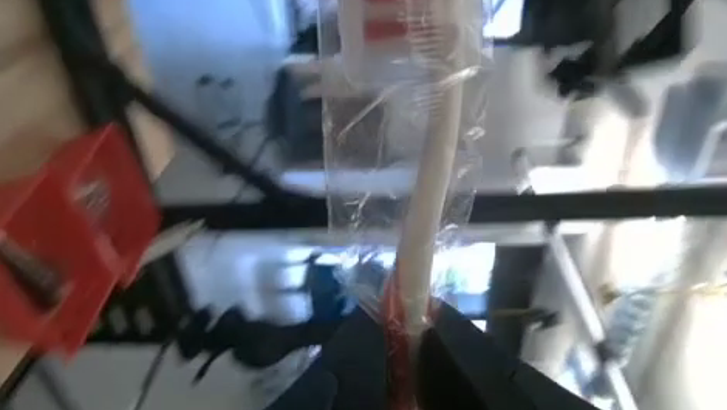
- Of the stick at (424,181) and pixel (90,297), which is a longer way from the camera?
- Pixel (90,297)
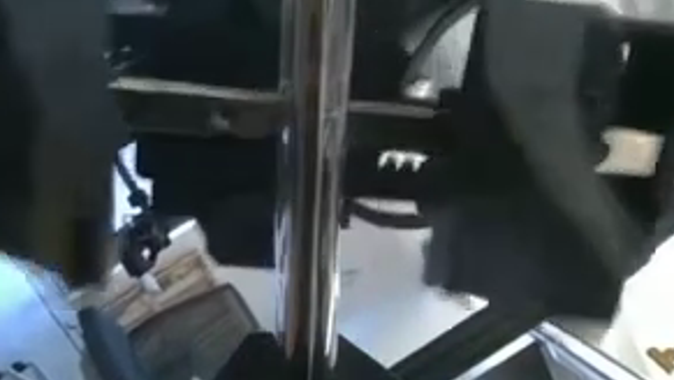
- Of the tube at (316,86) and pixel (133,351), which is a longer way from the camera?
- Pixel (133,351)
